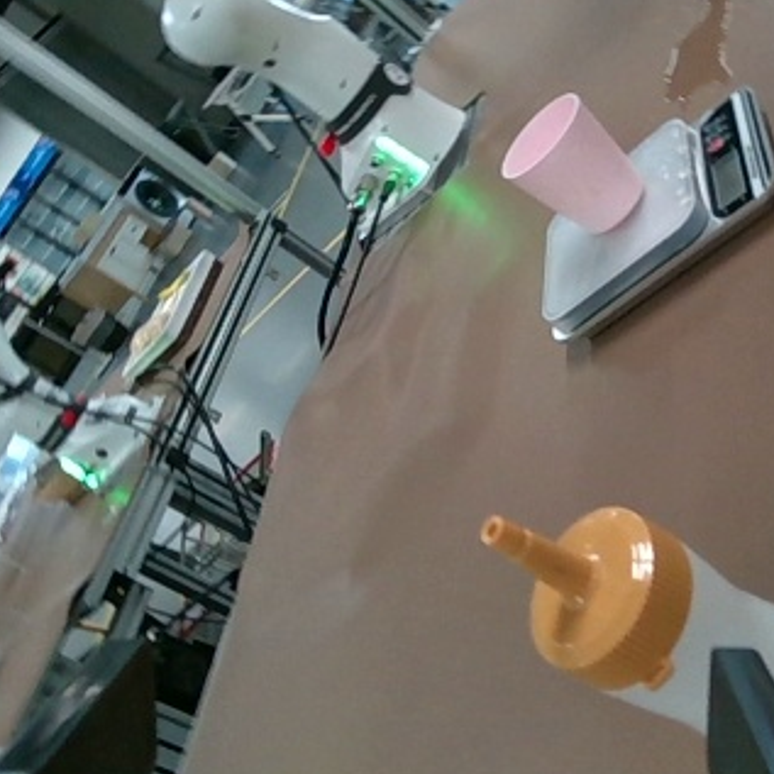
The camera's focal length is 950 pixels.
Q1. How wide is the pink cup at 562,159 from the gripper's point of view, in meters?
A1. 0.06 meters

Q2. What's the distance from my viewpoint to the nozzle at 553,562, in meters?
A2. 0.29 meters

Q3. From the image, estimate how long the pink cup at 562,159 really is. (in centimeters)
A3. 10 centimeters

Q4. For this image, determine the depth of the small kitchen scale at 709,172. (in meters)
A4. 0.67 meters

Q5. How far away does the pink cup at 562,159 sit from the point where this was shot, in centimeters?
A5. 65 centimeters

